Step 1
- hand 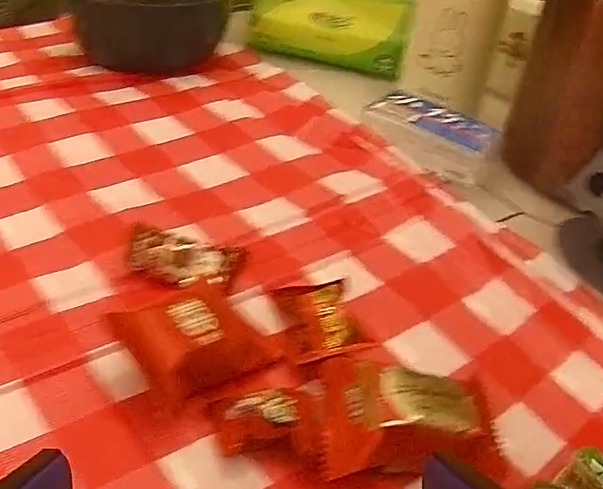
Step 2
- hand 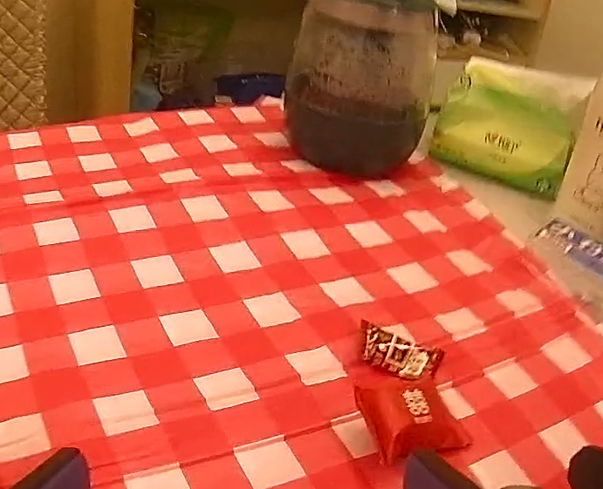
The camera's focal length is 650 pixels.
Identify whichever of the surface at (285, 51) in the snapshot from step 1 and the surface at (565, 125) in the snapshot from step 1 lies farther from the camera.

The surface at (285, 51) in the snapshot from step 1.

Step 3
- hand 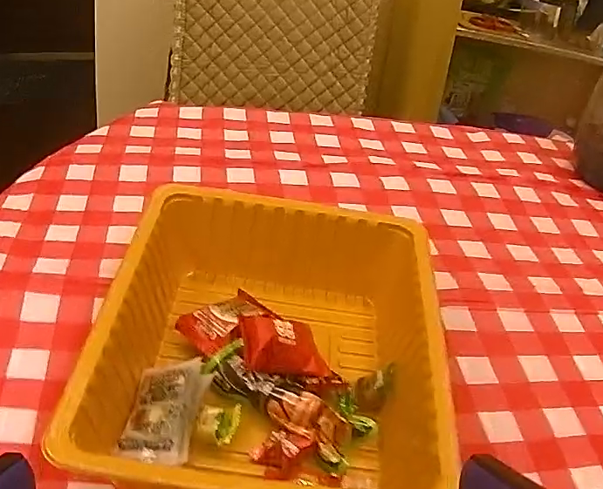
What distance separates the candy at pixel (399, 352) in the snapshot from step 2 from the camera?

36.7 centimeters.

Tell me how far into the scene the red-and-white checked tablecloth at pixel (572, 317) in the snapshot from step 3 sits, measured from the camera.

55.5 centimeters.

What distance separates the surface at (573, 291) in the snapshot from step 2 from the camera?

46.6 centimeters.

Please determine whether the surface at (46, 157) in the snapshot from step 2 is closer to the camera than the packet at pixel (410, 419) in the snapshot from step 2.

No.

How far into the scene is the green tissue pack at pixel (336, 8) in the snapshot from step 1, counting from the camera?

52.2 centimeters.

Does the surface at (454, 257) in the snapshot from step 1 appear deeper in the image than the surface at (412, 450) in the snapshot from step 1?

Yes.

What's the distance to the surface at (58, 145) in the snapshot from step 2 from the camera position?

54.2 centimeters.

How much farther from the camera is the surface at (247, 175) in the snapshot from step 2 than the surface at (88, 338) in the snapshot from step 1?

28.7 centimeters.

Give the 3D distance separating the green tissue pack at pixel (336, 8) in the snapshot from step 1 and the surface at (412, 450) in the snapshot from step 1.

41.1 centimeters.

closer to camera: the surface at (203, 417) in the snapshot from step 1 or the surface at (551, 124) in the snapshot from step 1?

The surface at (203, 417) in the snapshot from step 1.

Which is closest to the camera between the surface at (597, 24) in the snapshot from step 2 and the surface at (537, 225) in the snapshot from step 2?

The surface at (537, 225) in the snapshot from step 2.

